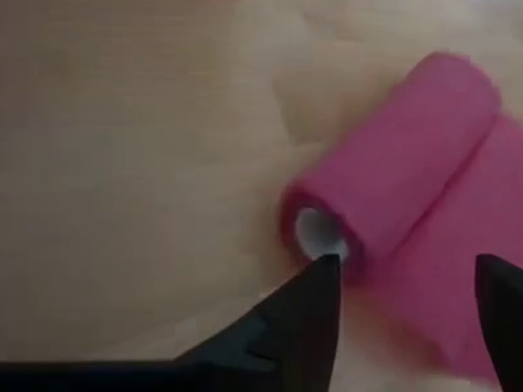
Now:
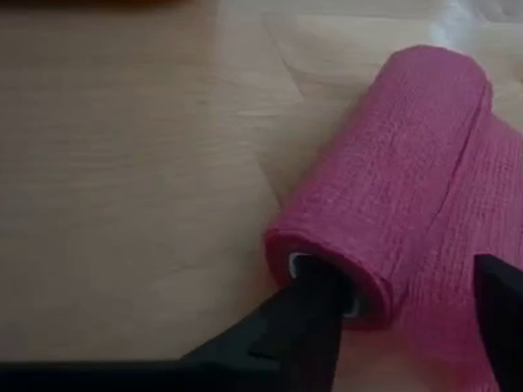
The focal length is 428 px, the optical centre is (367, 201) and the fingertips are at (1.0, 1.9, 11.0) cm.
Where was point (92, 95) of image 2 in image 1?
[138, 19]
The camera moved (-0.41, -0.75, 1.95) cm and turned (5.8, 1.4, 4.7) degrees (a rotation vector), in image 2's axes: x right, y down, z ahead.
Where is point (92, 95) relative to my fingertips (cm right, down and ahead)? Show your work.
In image 1: (138, 19)
Lens distortion: small
Corrected for the turn = (138, 19) rotated by (-5.8, -1.4, -4.7) degrees = (120, 85)
Disparity in x = 120 - 92 = 28 px
Pixels from centre = 120 - 367 = -247 px
Depth = (focal length * move right - pixels from centre * move ahead) / disparity = (428 * (-0.41) - (-247) * 1.95) / 28 = (-175.48 - (-481.65)) / 28 = 306.17 / 28 = 10.9 cm
Right of the camera = (x - centre x) * depth / focal length = (92 - 367) * 10.9 / 428 = -7.0 cm
Down from the camera = (y - centre y) * depth / focal length = (95 - 201) * 10.9 / 428 = -2.7 cm
From the fingertips = (right, down, depth) - fingertips = (-7.0, -2.7, 10.9) - (1.0, 1.9, 11.0) = (-8.0, -4.6, -0.1) cm
Between the fingers? no
